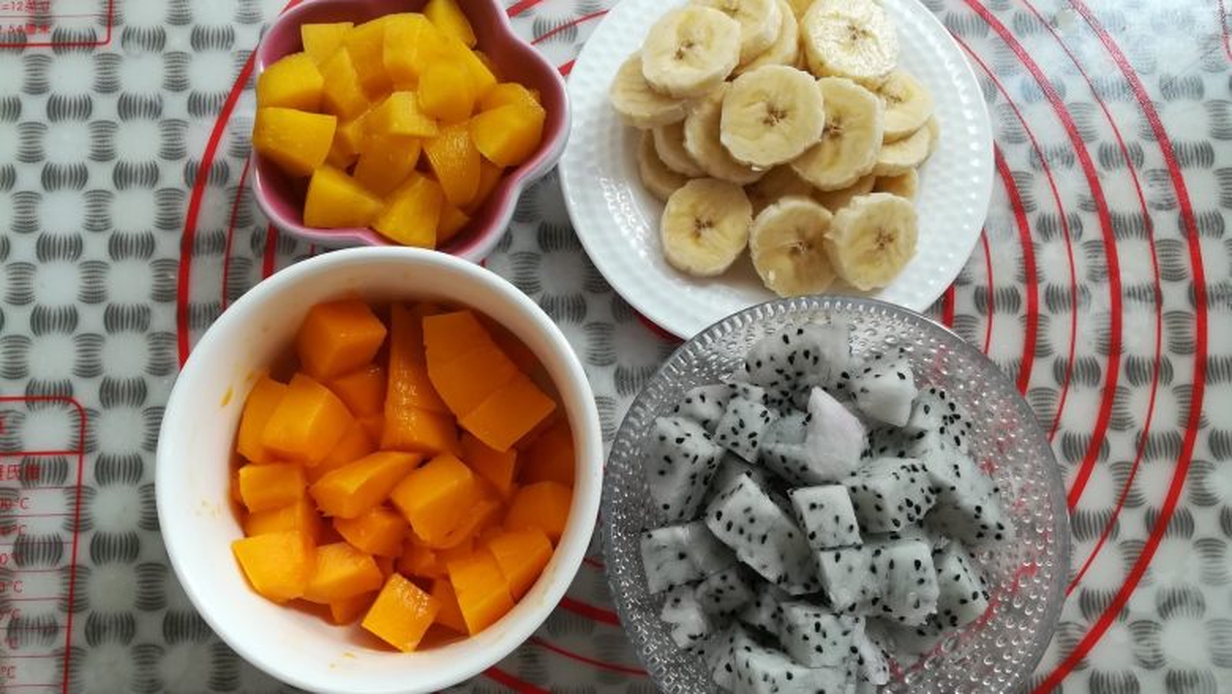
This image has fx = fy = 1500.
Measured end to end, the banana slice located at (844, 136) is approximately 3.3 cm.
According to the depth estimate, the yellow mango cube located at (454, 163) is 44.1 cm from the camera.
